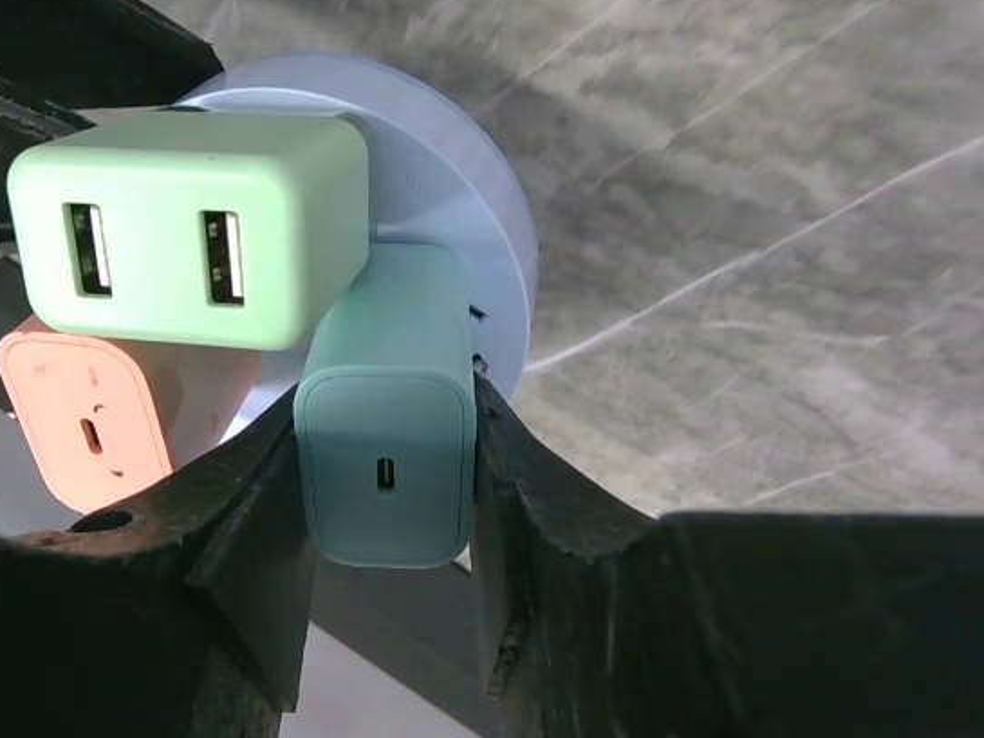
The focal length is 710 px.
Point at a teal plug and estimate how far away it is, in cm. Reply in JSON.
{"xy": [383, 403], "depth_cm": 10.7}
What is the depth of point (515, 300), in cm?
14.6
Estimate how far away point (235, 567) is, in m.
0.082
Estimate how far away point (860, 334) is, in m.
0.191
